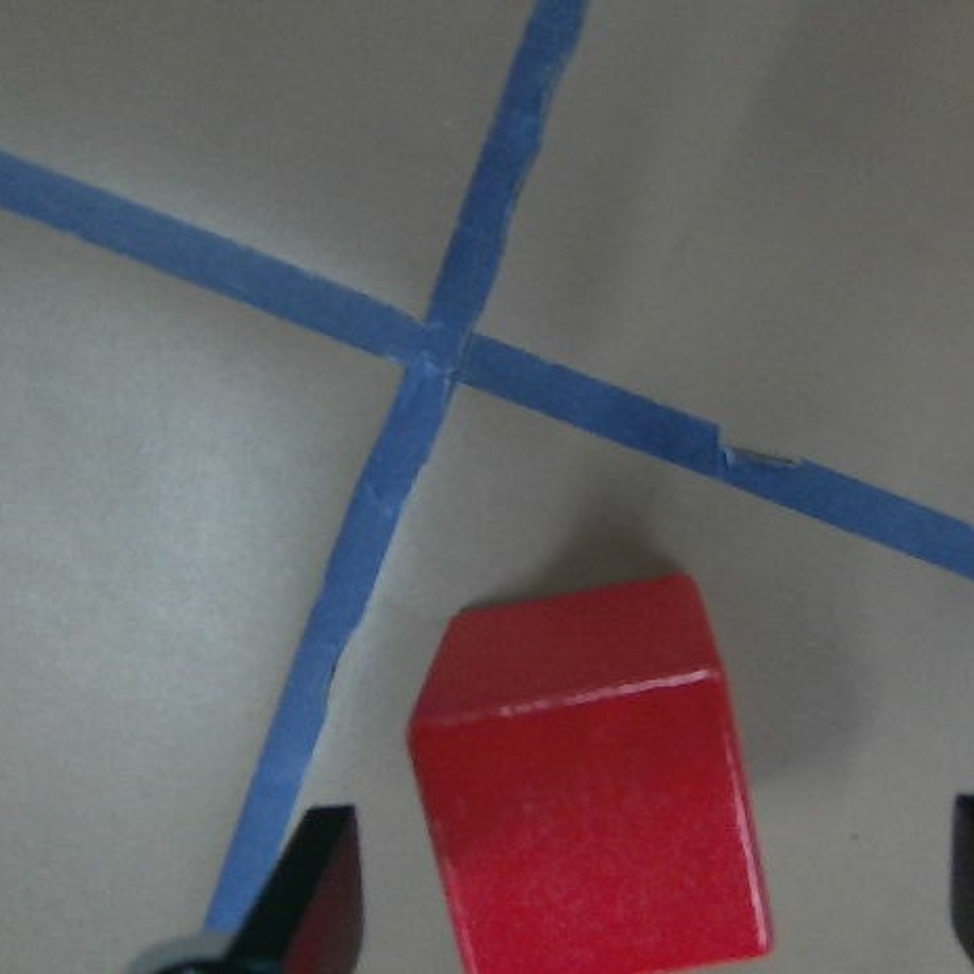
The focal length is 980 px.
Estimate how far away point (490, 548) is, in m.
0.190
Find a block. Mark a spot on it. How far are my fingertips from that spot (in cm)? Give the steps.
Where the fingertips would meet: at (649, 821), depth ~ 16.0 cm
Block: at (590, 798), depth ~ 14.6 cm
Ahead = object depth - fingertip depth = 14.6 - 16.0 = -1.4 cm
Right of the fingertips ~ -1.0 cm
Down from the fingertips ~ -0.8 cm
Total distance = sqrt(ahead**2 + right**2 + down**2) = sqrt((-1.4)**2 + (-1.0)**2 + (-0.8)**2) = 1.9 cm
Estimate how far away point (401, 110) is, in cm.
17.3
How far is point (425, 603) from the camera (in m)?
0.192
